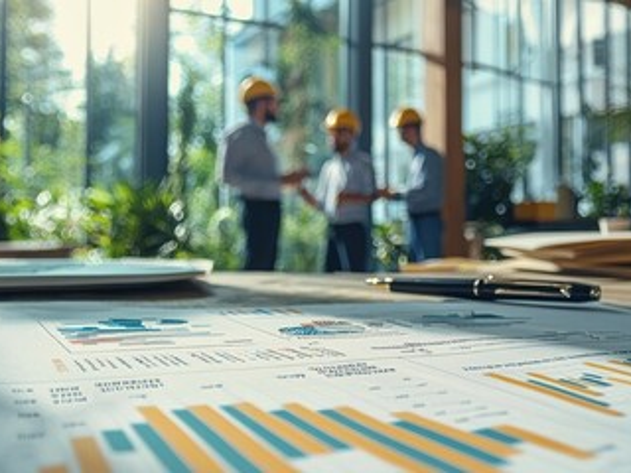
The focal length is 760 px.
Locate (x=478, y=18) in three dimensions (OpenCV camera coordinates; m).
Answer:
(1.53, -2.05, 7.15)

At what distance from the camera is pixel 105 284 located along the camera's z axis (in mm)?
690

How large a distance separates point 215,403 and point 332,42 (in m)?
5.66

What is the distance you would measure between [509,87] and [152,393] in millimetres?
7765

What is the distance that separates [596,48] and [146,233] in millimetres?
5972

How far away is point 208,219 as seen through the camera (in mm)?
5236

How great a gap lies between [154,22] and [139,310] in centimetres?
441

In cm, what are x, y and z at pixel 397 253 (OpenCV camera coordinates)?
(63, 13, 587)

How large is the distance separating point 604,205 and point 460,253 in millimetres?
2495

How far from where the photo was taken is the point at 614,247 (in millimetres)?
1011

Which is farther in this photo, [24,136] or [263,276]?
[24,136]

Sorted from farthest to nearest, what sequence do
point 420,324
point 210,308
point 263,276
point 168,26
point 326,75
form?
1. point 326,75
2. point 168,26
3. point 263,276
4. point 210,308
5. point 420,324

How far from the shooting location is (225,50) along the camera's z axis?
209 inches

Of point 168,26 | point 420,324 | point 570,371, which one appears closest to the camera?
point 570,371

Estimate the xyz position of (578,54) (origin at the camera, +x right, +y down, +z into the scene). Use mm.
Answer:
(2768, -1918, 7986)

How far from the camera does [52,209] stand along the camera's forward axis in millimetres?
4786

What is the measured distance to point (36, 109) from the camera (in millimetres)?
5994

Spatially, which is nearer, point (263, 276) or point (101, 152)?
point (263, 276)

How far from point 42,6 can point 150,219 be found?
7.50ft

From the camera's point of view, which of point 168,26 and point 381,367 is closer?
point 381,367

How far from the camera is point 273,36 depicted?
5.69 meters

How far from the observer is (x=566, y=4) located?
7996 mm

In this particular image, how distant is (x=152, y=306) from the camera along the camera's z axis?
1.87 ft
